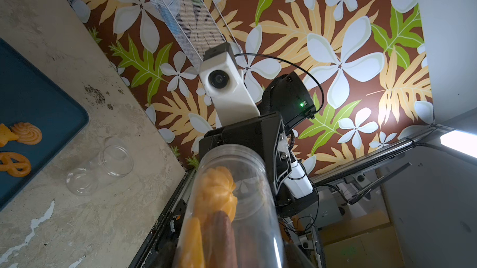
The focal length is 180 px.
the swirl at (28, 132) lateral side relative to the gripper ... Left.
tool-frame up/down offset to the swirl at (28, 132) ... Down: 2.2 cm.
